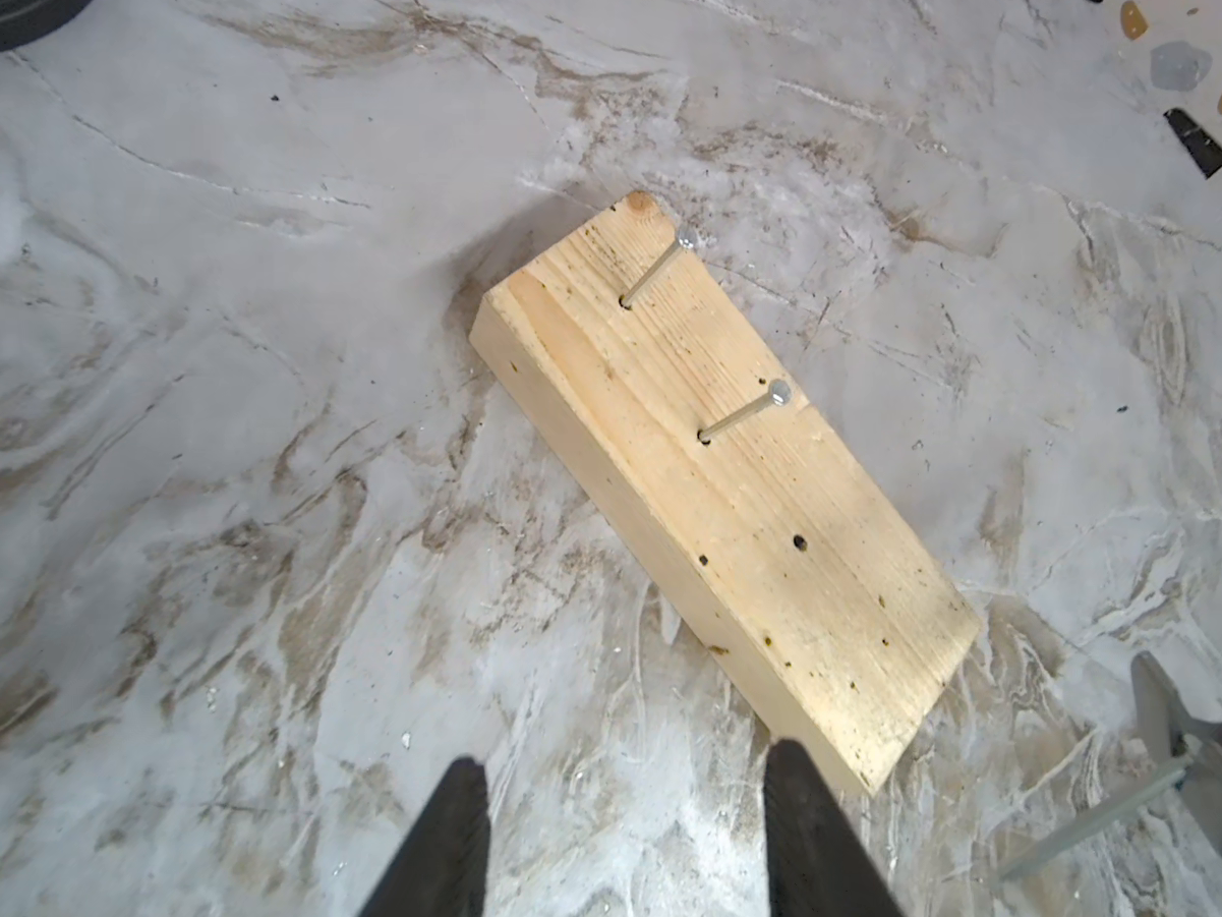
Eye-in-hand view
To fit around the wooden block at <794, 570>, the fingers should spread 83 mm.
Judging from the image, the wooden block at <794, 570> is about 196 mm long.
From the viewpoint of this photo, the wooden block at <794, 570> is 233 mm away.
